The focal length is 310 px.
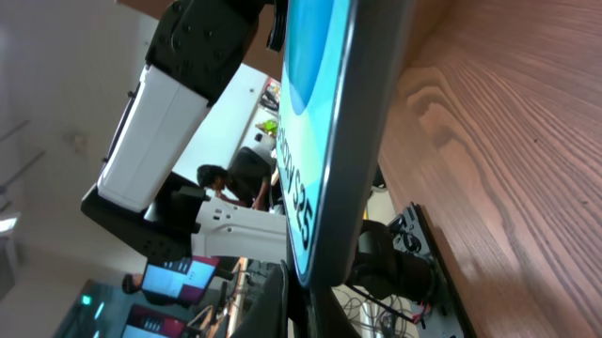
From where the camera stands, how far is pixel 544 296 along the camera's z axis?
12.52 inches

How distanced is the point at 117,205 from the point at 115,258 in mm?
3853

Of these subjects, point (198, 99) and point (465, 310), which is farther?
point (465, 310)

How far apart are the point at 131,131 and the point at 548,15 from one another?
1.894ft

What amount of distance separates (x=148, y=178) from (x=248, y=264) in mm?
1460

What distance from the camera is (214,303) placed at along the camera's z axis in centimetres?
189.1

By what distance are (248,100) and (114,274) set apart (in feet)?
9.049

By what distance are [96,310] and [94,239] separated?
845 millimetres

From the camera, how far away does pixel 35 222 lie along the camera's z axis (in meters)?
3.224

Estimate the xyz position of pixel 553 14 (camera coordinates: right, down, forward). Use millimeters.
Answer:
(368, -222, 436)

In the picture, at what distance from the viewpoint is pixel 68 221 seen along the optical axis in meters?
3.237

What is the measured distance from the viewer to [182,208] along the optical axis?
0.354 m

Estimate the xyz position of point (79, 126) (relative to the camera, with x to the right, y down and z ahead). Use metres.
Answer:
(-1.966, -0.379, 2.719)

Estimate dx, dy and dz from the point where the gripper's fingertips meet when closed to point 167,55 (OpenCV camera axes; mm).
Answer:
(-92, -115, 120)

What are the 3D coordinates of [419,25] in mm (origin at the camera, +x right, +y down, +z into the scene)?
(304, -359, 761)

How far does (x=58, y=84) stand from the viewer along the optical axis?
2528 mm

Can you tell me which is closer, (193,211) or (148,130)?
(148,130)

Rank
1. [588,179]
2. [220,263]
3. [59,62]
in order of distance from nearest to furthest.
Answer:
[588,179]
[220,263]
[59,62]

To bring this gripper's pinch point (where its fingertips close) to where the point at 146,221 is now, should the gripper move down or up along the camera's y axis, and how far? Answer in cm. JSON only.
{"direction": "down", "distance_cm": 2.2}

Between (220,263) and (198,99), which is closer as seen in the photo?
(198,99)

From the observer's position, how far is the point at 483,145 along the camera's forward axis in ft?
1.536

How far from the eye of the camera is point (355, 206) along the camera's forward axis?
0.050 metres

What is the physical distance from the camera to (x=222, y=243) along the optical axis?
35.2 cm

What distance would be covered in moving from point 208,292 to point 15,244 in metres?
2.984

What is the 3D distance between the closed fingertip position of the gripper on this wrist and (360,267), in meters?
0.297

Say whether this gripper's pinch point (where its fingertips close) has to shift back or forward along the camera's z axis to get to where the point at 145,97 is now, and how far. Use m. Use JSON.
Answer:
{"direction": "forward", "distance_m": 0.148}

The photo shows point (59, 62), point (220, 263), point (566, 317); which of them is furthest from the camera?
point (59, 62)
